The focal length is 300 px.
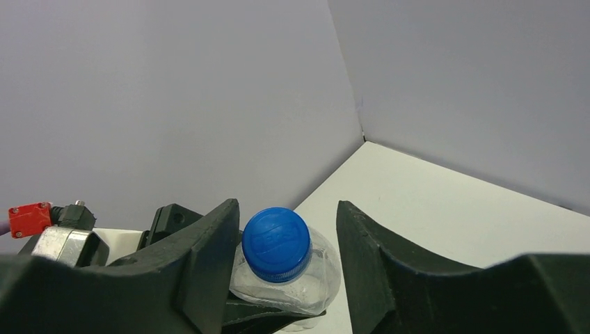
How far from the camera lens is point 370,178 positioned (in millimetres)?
920

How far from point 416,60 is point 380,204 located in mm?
382

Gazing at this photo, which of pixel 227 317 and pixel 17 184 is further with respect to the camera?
pixel 17 184

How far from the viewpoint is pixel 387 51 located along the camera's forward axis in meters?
0.75

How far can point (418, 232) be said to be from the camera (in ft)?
2.42

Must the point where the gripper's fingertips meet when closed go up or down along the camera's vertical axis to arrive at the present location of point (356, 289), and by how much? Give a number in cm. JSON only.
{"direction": "down", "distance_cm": 2.4}

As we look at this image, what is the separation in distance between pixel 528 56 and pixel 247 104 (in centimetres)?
56.6

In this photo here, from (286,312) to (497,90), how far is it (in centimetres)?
63.6

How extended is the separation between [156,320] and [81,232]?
0.461 ft

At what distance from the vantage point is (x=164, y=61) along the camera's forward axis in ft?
1.91

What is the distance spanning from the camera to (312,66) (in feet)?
2.67

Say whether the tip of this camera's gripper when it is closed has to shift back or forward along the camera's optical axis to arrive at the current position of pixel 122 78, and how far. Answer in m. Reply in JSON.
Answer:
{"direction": "forward", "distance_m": 0.398}

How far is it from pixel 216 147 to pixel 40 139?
32.2cm

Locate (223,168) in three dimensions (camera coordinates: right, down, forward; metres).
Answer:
(-0.169, 0.005, 0.741)

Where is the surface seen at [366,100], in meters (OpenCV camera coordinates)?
(0.225, -0.202, 0.925)

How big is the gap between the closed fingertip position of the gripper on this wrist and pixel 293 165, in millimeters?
737

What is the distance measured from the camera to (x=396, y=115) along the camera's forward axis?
86.9 cm

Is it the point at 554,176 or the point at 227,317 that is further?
the point at 554,176

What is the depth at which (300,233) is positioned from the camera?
126 millimetres

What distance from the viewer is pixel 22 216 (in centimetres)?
17.0

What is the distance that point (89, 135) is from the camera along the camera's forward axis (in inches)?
21.34

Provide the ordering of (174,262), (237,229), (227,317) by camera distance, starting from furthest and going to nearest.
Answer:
1. (227,317)
2. (237,229)
3. (174,262)

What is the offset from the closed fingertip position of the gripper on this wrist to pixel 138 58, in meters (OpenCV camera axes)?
(-0.282, -0.217, 0.403)

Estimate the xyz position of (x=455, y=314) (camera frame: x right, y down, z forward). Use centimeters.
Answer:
(2.6, 2.4, 4.8)

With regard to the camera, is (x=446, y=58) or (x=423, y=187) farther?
(x=423, y=187)

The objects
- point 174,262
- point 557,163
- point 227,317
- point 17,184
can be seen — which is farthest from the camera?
point 557,163

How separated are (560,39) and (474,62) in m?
0.14
